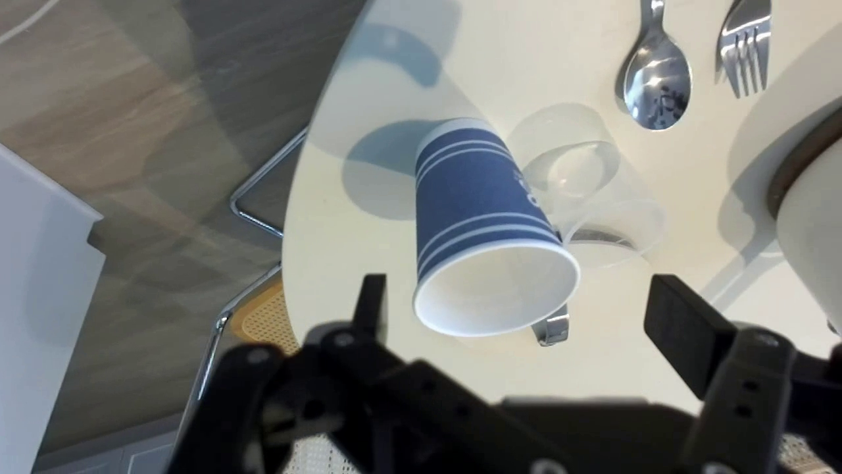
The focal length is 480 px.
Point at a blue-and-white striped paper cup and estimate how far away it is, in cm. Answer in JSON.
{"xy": [474, 191], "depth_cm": 26.3}
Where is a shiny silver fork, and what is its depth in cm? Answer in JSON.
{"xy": [747, 53], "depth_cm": 28.8}
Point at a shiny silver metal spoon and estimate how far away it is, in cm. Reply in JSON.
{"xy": [658, 82], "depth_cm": 28.7}
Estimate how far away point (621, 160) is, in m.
0.355
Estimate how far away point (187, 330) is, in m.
2.008
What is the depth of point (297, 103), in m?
1.218
